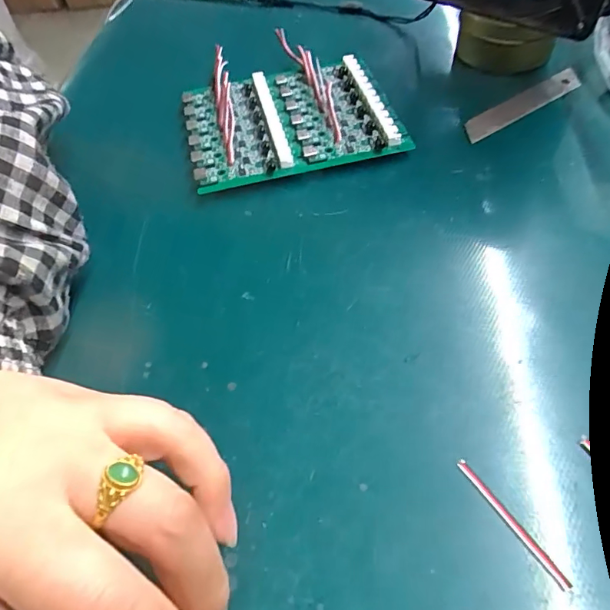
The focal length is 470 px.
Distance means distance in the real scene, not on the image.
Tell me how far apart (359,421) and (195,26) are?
1.398 feet

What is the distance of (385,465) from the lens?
0.174 m

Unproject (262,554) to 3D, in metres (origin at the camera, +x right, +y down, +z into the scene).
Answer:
(-0.015, 0.086, 0.160)

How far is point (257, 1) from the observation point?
39.7cm

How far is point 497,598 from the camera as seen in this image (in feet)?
0.483

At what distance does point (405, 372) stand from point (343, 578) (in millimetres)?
80

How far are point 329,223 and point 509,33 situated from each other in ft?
0.566

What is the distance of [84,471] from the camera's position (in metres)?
0.121

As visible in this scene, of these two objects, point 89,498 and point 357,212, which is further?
point 357,212

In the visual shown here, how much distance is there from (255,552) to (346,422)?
0.188ft

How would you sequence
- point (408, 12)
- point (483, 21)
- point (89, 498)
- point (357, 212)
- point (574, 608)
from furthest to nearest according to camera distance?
1. point (408, 12)
2. point (483, 21)
3. point (357, 212)
4. point (574, 608)
5. point (89, 498)

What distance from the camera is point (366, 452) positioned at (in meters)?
0.178

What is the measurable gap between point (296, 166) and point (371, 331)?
0.361 feet

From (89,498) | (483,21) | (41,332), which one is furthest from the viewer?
(483,21)

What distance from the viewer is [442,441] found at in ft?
0.579

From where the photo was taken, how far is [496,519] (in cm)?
15.9

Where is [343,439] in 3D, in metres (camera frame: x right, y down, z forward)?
(0.015, 0.053, 0.182)

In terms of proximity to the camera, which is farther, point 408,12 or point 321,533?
point 408,12

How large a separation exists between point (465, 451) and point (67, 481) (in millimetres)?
133

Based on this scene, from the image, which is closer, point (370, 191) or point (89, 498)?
point (89, 498)

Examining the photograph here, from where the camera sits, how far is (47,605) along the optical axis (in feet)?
0.334

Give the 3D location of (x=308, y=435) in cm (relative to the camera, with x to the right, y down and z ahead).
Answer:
(0.1, 5.2, 18.4)

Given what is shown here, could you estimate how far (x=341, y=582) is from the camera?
15.4 centimetres
